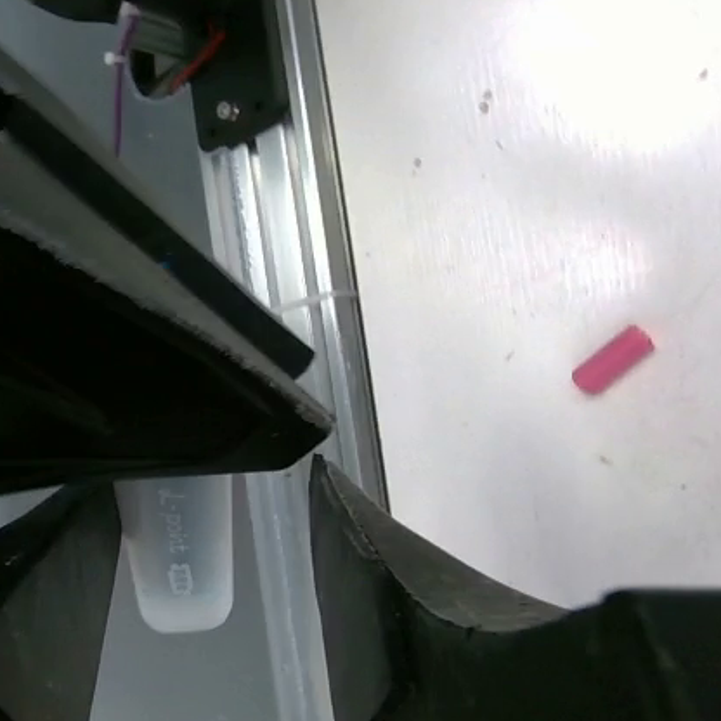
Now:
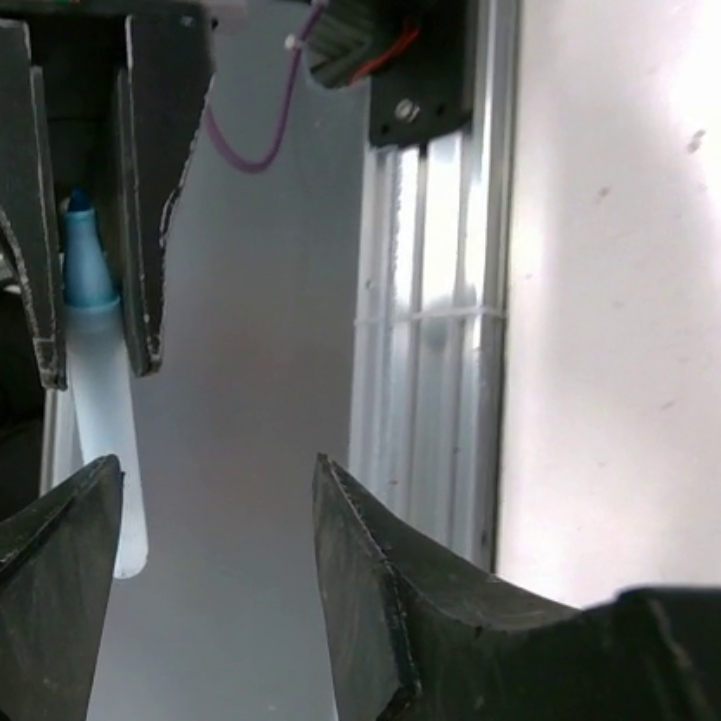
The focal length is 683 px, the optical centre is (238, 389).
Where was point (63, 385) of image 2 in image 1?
moved
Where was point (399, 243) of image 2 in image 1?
[248, 241]
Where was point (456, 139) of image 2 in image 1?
[279, 131]
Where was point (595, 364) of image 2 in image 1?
[441, 329]
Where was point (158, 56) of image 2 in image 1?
moved
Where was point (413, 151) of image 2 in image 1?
[242, 149]
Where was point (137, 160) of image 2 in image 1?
moved
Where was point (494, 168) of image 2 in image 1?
[319, 152]
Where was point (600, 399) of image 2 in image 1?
[452, 361]
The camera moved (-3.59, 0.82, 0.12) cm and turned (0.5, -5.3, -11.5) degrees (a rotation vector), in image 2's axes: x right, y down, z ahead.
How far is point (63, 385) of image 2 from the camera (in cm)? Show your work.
Match in image 1: it moved, so can't triangulate
Depth by eye ≈ 14.4 cm
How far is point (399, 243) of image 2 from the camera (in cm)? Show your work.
Match in image 1: (248, 241)
Lens distortion: small
With the camera's turn undone = (248, 241) rotated by (-0.5, 5.3, 11.5) degrees = (340, 257)
Disparity in x = 340 - 399 = -59 px
Pixels from centre = 340 - 238 = 102 px
Depth = (focal length · move right - pixels from centre · move ahead) / disparity = (683 · (-3.59) - 102 · 0.12) / (-59) = (-2451.97 - 12.24) / (-59) = -2464.21 / (-59) = 41.8 cm
